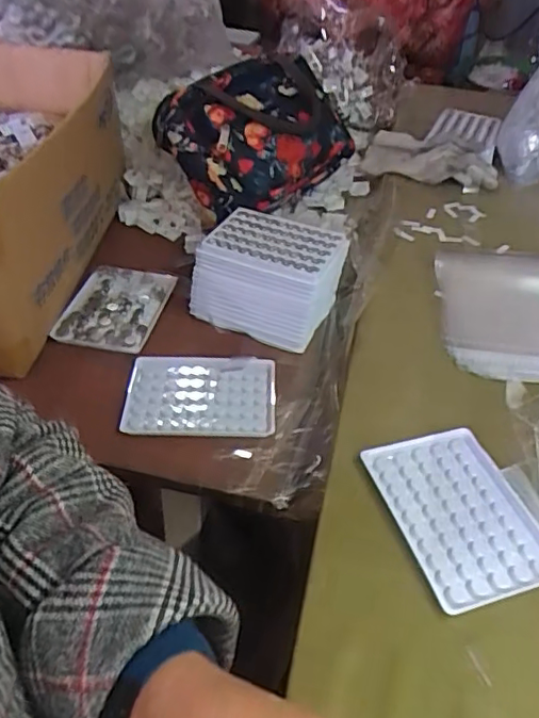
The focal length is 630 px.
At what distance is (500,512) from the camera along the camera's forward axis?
1.433 ft

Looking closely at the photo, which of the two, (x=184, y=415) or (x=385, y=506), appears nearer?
(x=385, y=506)

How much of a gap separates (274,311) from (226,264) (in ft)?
0.210

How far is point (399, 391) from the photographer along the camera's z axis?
20.71 inches

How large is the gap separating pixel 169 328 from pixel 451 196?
39.1cm

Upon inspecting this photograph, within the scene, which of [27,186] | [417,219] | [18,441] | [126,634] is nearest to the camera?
[126,634]

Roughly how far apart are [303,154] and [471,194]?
21.0cm

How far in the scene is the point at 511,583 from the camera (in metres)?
0.397

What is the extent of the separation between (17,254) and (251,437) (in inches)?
9.72

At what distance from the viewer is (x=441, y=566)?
0.402 meters

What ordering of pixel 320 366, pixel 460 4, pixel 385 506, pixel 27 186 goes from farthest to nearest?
pixel 460 4
pixel 320 366
pixel 27 186
pixel 385 506

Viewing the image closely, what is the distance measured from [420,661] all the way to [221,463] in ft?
0.722

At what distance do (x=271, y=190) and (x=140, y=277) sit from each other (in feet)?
0.602

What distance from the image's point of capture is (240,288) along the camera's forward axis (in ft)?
1.997

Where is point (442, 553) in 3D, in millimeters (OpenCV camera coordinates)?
(113, 127, 411)

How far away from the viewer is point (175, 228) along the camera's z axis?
2.524ft

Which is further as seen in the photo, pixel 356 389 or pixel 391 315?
pixel 391 315

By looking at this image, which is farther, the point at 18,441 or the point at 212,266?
the point at 212,266

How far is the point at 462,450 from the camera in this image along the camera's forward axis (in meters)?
0.475

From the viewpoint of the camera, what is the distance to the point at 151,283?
2.235 feet

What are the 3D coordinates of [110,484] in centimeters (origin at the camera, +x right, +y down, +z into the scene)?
(-9.1, 7.1, 36.4)

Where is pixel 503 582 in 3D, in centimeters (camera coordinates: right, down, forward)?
(14.8, 14.1, 39.7)

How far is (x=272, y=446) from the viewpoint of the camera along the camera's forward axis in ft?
1.735
